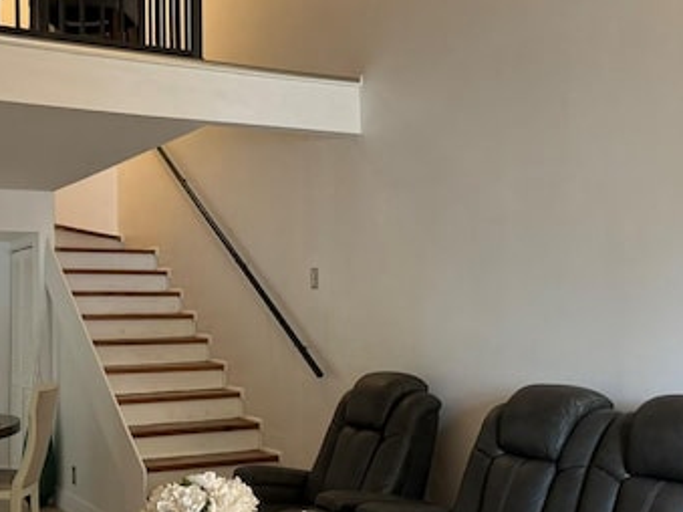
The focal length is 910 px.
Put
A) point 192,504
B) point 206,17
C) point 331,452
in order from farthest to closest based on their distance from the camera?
1. point 206,17
2. point 331,452
3. point 192,504

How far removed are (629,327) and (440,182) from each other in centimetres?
120

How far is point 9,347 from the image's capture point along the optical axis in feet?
23.6

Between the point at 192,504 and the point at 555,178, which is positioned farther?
the point at 555,178

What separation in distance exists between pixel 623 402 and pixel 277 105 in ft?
6.84

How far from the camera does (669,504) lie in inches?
115

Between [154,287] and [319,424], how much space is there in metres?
2.27

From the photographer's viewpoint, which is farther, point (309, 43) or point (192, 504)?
point (309, 43)

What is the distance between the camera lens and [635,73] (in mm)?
3503

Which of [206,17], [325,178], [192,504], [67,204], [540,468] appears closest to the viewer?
[192,504]

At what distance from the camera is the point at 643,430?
3.09 meters

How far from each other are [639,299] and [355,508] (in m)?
1.32

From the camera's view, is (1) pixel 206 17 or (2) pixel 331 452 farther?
(1) pixel 206 17

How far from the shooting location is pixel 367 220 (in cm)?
479

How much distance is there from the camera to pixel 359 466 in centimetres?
407

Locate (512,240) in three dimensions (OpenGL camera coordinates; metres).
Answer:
(0.71, 0.06, -3.97)

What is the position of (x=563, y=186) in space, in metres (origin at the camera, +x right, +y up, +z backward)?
(0.86, 0.27, -3.76)

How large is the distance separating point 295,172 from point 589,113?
2097 millimetres

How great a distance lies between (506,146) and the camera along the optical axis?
158 inches

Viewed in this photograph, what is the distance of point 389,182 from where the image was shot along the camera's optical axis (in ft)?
15.2

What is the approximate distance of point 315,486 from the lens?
4238 mm

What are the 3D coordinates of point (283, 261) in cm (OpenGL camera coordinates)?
(-35, -3, -547)

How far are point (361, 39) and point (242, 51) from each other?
146 cm
